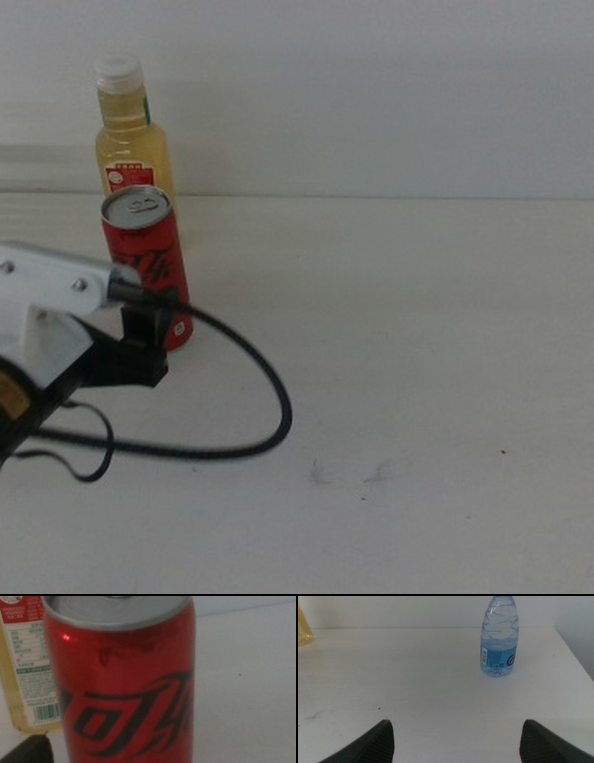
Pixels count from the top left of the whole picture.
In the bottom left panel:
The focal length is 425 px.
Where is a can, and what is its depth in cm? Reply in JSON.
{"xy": [121, 690], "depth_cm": 14.9}
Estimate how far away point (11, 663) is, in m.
0.262
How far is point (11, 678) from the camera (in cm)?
27.1
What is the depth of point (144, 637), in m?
0.144
